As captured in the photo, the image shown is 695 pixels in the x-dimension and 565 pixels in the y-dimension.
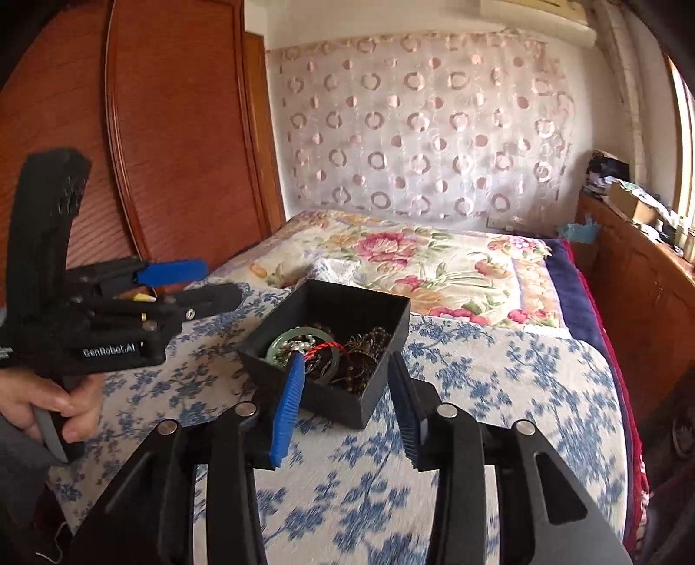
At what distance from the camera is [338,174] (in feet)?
6.635

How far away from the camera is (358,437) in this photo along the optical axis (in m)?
0.205

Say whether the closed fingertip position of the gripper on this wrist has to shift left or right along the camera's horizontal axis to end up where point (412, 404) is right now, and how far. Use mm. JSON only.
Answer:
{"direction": "right", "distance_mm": 20}

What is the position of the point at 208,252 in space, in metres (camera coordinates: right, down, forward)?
(-0.603, -0.179, 1.052)

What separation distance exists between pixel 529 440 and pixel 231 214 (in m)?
1.306

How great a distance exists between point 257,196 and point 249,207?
87 millimetres

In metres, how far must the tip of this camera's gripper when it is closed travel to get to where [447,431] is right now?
0.068

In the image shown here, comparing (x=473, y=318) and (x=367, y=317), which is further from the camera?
(x=473, y=318)

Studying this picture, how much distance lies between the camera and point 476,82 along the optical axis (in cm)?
123.1

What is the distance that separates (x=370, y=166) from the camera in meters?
1.894

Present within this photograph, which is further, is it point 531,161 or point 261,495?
point 531,161

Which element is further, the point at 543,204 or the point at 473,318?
the point at 543,204

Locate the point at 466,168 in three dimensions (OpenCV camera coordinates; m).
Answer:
(0.864, -0.898, 1.637)

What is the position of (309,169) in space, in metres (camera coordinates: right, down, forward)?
(-0.306, -1.042, 2.078)

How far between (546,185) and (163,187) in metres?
2.232

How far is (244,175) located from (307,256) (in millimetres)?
547

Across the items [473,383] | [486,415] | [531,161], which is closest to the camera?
[486,415]

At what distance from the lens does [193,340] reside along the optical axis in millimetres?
325

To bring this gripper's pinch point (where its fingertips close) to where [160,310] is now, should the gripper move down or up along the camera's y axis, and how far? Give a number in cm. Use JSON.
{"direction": "up", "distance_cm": 2.8}

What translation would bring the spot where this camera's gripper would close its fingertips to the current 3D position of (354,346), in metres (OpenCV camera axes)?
(0.008, 0.020, 0.152)

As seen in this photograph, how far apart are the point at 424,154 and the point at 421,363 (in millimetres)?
1856

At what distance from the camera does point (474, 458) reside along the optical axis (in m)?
0.054

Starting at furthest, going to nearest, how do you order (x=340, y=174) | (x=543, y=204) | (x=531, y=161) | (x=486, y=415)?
1. (x=340, y=174)
2. (x=543, y=204)
3. (x=531, y=161)
4. (x=486, y=415)

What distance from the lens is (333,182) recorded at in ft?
6.799

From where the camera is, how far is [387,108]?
1.582m

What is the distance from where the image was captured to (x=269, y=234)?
4.684 feet

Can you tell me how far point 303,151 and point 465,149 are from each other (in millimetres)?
1290
